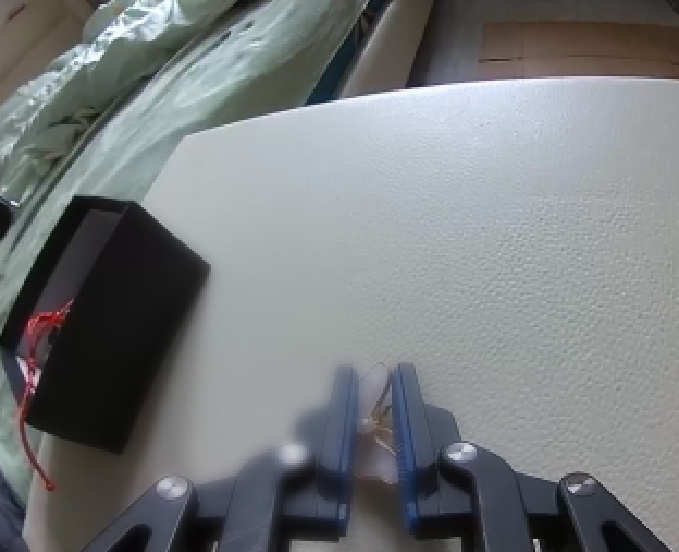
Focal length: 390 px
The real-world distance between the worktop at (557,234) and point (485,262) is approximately three centimetres.
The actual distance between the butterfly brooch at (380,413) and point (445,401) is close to two centimetres.
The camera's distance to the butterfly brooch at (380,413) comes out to twelve centimetres.
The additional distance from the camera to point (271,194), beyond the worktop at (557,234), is eight centimetres.
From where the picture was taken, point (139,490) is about fifteen centimetres away.
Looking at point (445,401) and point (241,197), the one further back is point (241,197).
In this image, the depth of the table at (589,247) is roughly twelve centimetres.
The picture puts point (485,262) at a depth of thirteen centimetres.
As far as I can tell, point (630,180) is twelve centimetres from the camera.
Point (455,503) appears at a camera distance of seven centimetres.
